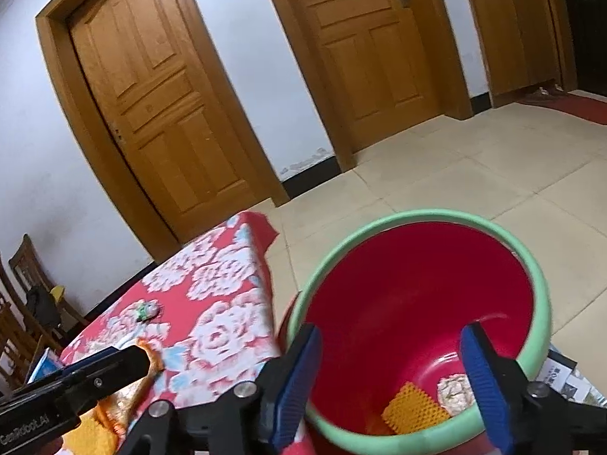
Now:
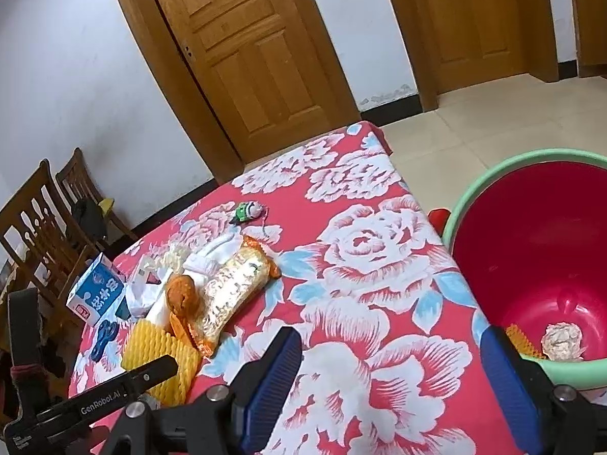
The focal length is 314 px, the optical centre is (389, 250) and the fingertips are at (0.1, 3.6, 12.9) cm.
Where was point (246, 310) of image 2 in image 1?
[144, 397]
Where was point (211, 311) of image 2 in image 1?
[119, 400]
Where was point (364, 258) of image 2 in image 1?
[214, 351]
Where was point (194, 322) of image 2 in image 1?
[110, 409]
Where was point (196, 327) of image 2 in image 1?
[111, 412]
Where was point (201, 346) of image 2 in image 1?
[116, 427]
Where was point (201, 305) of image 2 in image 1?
[112, 395]
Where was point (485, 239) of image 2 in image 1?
[349, 311]
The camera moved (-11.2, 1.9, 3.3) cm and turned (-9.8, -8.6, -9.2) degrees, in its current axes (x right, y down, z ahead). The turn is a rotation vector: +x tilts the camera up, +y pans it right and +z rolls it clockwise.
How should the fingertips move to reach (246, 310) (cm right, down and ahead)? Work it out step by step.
Same point in image 1: (144, 397)
Lens distortion: too large to triangulate
Estimated depth ≈ 24.6 cm
Right of the camera ≈ -12.3 cm
Down from the camera ≈ 5.1 cm
Offset = (right, down, depth) − fingertips = (-12.3, 5.1, 24.6) − (0.1, 3.6, 12.9) = (-12.4, 1.5, 11.7) cm
Between the fingers? no
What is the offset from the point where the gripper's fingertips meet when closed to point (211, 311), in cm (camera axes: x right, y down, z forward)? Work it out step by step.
Same point in image 1: (119, 400)
Lens distortion: too large to triangulate
Estimated depth ≈ 22.8 cm
Right of the camera ≈ -14.9 cm
Down from the camera ≈ 5.1 cm
Offset = (right, down, depth) − fingertips = (-14.9, 5.1, 22.8) − (0.1, 3.6, 12.9) = (-15.0, 1.5, 9.9) cm
Between the fingers? no
